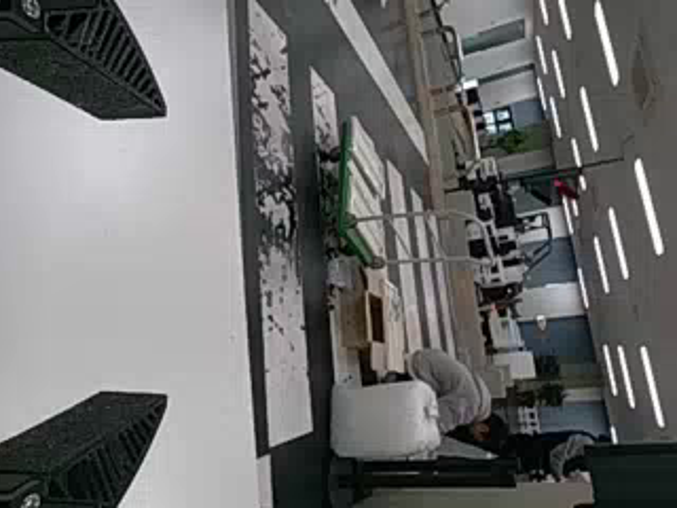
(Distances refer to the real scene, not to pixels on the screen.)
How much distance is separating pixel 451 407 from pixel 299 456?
116.3 cm

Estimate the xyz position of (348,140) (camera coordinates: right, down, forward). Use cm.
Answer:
(6.0, -71.6, 290.1)

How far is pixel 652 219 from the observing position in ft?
18.813

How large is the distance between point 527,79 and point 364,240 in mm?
11115

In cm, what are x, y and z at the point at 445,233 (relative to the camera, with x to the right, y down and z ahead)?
(164.0, -31.0, 707.1)

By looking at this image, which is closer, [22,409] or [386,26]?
[22,409]

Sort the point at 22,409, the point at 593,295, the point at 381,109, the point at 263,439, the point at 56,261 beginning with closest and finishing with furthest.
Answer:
the point at 22,409
the point at 56,261
the point at 263,439
the point at 381,109
the point at 593,295

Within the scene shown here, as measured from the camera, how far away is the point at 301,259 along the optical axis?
8.132 feet

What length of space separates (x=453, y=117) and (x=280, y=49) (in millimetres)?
6711

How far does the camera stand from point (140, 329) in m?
0.432

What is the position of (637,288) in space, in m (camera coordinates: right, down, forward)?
(4.674, 0.545, 7.139)

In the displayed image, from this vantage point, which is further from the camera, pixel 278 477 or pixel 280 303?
pixel 280 303

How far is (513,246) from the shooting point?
32.445 feet

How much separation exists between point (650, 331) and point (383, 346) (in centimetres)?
588.0

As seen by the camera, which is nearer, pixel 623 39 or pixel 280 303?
pixel 280 303

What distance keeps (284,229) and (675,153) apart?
4.548 meters

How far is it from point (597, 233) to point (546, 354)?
4.036m

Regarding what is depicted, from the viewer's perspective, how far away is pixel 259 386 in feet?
6.253

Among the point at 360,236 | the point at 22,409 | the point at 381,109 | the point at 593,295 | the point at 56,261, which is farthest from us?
the point at 593,295

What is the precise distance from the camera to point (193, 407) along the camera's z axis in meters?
0.476

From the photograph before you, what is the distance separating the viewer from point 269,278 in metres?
2.123

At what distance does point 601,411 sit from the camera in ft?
37.818

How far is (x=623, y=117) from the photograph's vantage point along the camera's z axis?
6.326 meters
